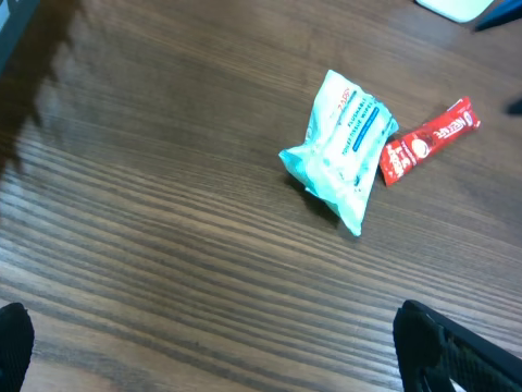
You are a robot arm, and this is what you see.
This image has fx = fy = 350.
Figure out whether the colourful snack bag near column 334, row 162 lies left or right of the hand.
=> right
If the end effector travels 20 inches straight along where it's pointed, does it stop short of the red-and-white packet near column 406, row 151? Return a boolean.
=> False
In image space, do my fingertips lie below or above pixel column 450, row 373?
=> Above
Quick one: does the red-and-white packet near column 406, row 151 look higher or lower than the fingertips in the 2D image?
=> Higher
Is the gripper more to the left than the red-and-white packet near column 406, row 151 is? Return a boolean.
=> True
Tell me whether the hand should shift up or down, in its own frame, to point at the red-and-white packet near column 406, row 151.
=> down
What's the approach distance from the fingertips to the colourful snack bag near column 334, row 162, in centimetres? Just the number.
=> 17.2
